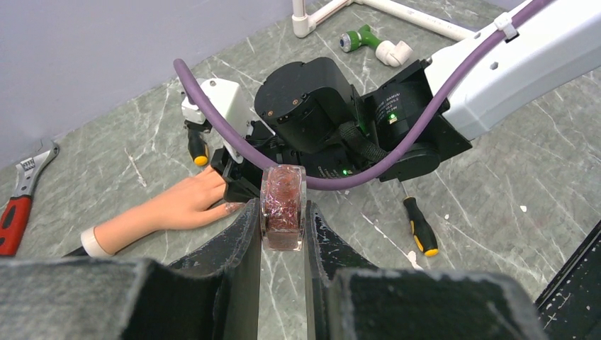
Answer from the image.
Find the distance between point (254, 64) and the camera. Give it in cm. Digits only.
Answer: 65.0
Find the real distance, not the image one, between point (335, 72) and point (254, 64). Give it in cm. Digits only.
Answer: 46.3
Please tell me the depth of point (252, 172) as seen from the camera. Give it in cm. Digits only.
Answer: 31.7
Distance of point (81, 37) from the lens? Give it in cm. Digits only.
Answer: 51.1
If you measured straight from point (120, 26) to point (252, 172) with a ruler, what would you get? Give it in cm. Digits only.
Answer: 43.2
